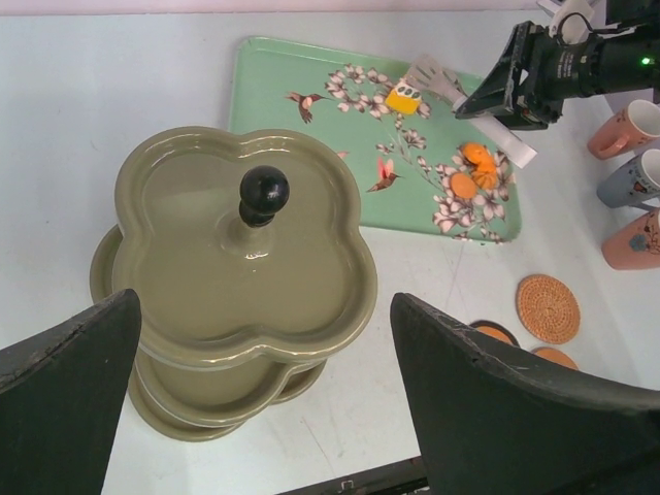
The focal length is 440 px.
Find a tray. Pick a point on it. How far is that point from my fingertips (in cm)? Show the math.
Where the fingertips would meet: pixel (260, 301), depth ≈ 14.9 cm
Tray: pixel (282, 67), depth ≈ 69.7 cm
Forward = object depth - fingertip depth = 69.7 - 14.9 = 54.8 cm
Right of the fingertips ≈ 2.4 cm
Down from the fingertips ≈ -30.3 cm
Straight-line distance = √(forward² + right² + down²) = √(54.8² + 2.4² + (-30.3)²) = 62.7 cm
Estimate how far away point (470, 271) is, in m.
0.64
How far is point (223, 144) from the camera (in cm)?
34.1
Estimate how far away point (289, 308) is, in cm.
30.3
